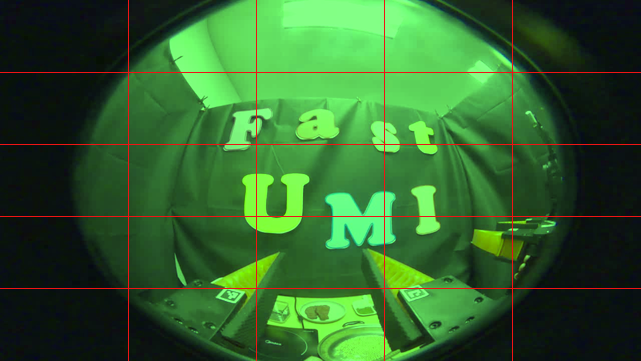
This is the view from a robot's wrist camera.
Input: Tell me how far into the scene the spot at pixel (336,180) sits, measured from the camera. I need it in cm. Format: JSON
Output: {"answer_cm": 80}
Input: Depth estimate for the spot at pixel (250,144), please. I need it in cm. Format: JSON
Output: {"answer_cm": 85}
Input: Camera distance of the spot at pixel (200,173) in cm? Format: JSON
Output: {"answer_cm": 74}
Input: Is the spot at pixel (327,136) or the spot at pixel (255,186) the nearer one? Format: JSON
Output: {"answer": "spot at pixel (255,186)"}
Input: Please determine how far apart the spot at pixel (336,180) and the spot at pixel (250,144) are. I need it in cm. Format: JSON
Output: {"answer_cm": 54}
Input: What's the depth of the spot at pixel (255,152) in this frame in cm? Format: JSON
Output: {"answer_cm": 83}
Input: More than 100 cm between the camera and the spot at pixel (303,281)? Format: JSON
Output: {"answer": false}
